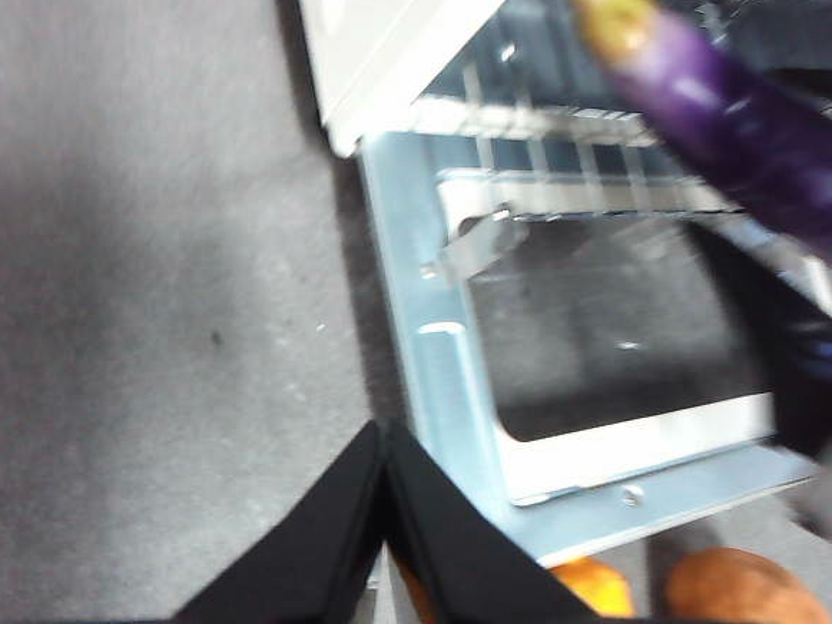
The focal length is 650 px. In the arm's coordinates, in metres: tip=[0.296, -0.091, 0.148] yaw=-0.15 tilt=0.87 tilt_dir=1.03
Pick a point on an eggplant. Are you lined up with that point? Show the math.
Eggplant: at (743, 133)
Where the gripper would land if lowered vertically: (241, 504)
Offset right in the image ≈ 0.117 m
Offset up in the image ≈ 0.102 m
Image right, in the arm's axes = (cos(yaw), sin(yaw)) = (cos(-0.15), sin(-0.15)) = (0.989, -0.149)
Image up, in the arm's axes = (-sin(yaw), cos(yaw)) = (0.149, 0.989)
Move = offset right · image right + offset up · image up = 0.117 · (0.989, -0.149) + 0.102 · (0.149, 0.989) = (0.131, 0.083) m
New position = tip + move = (0.296, -0.091) + (0.131, 0.083) = (0.427, -0.008) m
Distance to move = √(0.131² + 0.083²) = 0.155 m
Lined up (within 0.02 m)? 0.155 ≥ 0.02, so no
